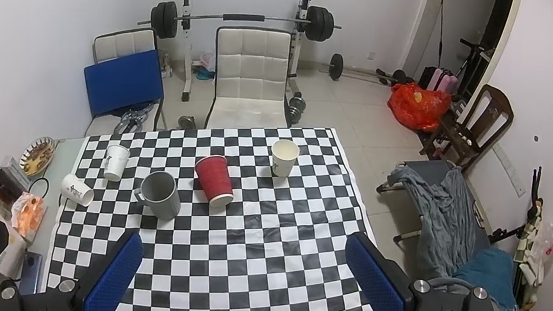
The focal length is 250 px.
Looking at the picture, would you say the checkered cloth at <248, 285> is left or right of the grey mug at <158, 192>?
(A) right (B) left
(A)
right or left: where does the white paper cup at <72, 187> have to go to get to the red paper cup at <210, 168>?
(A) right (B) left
(A)
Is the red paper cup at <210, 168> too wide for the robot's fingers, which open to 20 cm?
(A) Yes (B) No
(B)
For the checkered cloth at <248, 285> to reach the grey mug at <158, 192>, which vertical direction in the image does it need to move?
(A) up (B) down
(A)
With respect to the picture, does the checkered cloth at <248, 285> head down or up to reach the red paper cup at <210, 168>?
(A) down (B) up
(B)
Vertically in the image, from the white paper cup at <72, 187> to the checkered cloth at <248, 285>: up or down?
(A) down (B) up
(A)
